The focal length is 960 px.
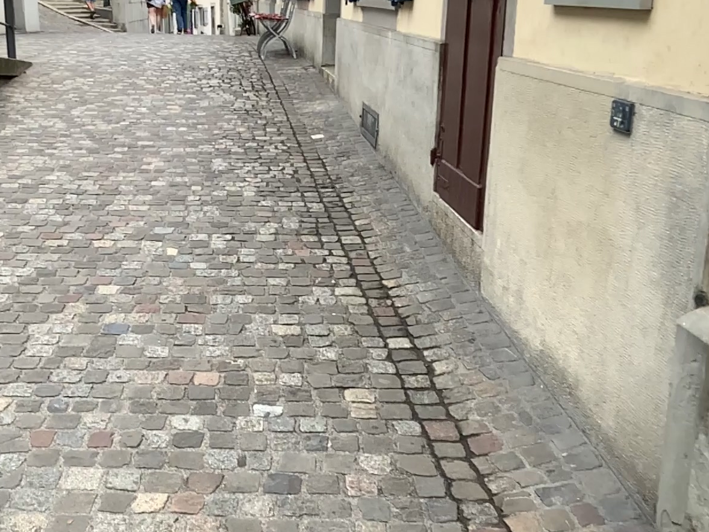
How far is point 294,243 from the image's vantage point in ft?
15.0

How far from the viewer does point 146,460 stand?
2.66 metres

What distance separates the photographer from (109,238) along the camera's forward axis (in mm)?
4550

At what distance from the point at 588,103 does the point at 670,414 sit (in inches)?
39.0

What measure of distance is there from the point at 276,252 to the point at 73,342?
4.19 feet

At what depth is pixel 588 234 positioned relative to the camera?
2853 mm

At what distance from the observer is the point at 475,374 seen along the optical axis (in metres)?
3.27

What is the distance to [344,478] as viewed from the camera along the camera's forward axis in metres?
2.64

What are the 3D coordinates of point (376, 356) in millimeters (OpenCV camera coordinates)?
(76, 319, 3408)

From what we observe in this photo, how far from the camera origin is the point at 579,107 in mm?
2925

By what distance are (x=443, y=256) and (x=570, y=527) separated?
2045mm

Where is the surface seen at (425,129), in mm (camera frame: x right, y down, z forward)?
(361, -692, 4954)

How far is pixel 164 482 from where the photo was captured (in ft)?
8.39

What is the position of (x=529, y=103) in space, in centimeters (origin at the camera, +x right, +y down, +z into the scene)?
(60, -56, 338)

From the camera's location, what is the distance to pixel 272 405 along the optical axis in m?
3.01
